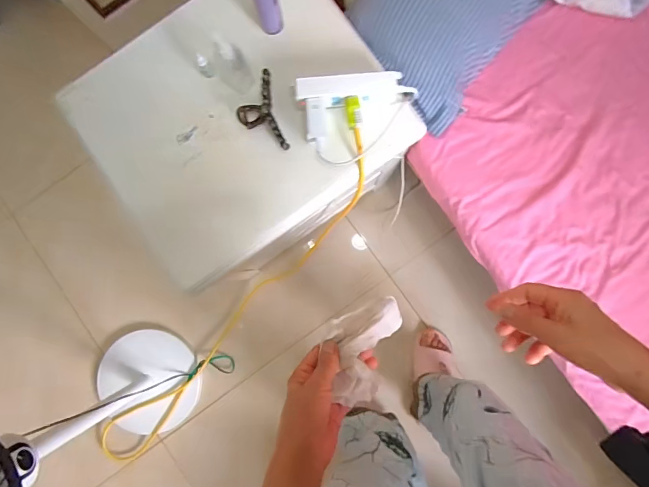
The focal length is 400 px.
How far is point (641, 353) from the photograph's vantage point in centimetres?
32.2

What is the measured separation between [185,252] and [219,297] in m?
0.53

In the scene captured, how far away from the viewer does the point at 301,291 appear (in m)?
1.11

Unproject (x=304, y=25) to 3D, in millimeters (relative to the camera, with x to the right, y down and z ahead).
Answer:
(-33, -354, 644)

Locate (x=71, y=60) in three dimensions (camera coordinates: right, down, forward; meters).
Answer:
(-0.758, -0.549, 1.187)

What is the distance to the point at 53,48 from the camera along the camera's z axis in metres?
1.16

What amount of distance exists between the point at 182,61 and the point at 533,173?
0.63 m

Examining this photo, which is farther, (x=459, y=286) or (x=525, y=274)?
(x=459, y=286)

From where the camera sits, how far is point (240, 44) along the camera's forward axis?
0.63 metres

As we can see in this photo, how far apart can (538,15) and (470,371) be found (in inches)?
32.01

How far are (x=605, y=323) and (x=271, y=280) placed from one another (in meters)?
0.83

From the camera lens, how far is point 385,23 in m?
0.67

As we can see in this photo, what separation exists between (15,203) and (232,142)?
0.80m

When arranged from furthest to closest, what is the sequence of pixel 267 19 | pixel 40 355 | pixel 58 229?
pixel 58 229
pixel 40 355
pixel 267 19

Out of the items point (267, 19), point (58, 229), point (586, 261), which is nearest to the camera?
point (267, 19)

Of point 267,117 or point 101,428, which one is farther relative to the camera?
point 101,428

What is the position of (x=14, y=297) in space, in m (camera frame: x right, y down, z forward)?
(-0.857, 0.148, 1.097)

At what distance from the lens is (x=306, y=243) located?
3.519 feet

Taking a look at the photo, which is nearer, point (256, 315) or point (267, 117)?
point (267, 117)

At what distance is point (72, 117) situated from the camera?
61.1 cm

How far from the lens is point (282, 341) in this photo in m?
1.13

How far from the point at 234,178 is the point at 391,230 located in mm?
522

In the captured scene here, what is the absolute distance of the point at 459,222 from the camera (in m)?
0.76
